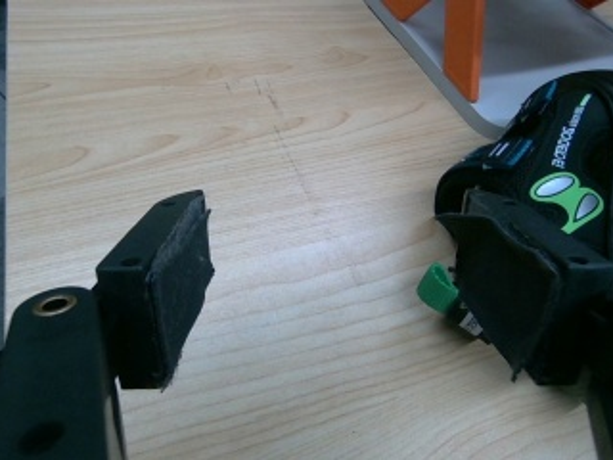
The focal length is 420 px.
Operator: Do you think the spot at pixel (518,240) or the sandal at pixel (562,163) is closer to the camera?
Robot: spot at pixel (518,240)
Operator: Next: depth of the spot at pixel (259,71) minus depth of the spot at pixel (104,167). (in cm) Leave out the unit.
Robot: 7.1
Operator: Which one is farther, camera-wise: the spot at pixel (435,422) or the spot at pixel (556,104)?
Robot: spot at pixel (556,104)
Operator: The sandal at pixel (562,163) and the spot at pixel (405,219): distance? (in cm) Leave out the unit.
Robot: 8.5
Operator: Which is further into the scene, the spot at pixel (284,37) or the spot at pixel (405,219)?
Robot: spot at pixel (284,37)
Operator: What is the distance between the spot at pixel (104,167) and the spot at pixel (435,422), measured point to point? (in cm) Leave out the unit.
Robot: 21.3
